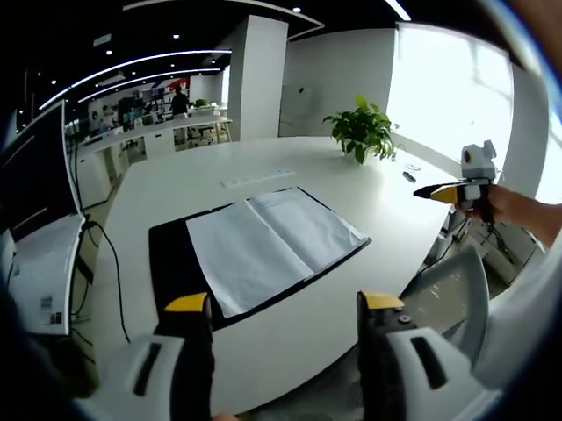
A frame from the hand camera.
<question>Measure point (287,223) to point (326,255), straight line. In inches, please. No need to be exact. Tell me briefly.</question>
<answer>Straight-line distance, point (287,223) to point (326,255): 5 inches.</answer>
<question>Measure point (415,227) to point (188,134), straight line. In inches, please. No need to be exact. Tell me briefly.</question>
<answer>Straight-line distance, point (415,227) to point (188,134): 195 inches.</answer>
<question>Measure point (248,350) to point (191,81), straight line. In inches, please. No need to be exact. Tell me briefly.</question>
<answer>Straight-line distance, point (248,350) to point (191,81): 303 inches.</answer>
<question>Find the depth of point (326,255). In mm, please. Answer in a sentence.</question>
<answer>Point (326,255) sits 371 millimeters from the camera.</answer>
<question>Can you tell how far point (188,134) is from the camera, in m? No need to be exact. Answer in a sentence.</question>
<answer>Point (188,134) sits 4.00 meters from the camera.</answer>
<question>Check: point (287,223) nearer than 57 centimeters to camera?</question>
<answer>Yes.</answer>
